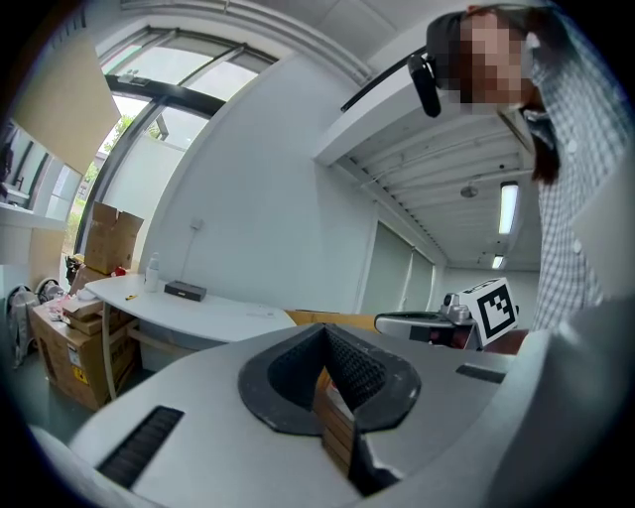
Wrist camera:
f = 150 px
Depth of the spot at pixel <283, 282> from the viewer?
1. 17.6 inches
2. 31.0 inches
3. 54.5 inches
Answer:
3.
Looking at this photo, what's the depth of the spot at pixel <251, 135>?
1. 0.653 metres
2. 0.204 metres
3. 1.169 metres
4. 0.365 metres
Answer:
3.
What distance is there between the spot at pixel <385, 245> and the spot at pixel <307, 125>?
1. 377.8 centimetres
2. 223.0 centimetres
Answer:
2.
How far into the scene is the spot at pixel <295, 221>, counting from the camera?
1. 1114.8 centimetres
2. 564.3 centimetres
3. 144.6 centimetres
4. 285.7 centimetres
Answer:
3.
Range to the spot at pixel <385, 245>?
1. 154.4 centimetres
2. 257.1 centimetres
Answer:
2.
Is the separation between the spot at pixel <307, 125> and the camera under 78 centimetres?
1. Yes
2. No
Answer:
2.
